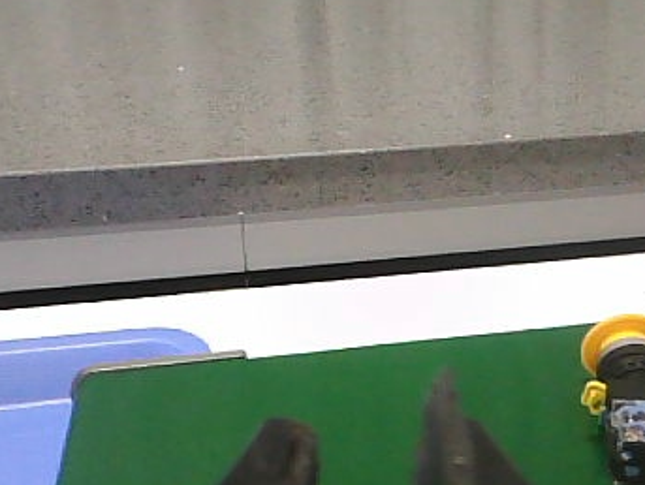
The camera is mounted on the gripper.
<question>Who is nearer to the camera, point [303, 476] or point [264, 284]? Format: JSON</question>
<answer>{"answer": "point [303, 476]"}</answer>
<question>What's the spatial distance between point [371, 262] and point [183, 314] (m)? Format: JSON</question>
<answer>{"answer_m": 0.131}</answer>
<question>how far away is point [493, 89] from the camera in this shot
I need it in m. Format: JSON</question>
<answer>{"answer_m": 0.681}</answer>
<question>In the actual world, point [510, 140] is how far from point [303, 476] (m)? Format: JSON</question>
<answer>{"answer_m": 0.520}</answer>
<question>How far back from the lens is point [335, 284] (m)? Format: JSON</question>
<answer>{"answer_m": 0.624}</answer>
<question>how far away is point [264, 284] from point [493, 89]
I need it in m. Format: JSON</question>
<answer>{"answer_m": 0.224}</answer>
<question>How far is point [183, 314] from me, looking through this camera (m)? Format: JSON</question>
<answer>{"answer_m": 0.602}</answer>
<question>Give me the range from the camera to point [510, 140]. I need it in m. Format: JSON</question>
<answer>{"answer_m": 0.594}</answer>
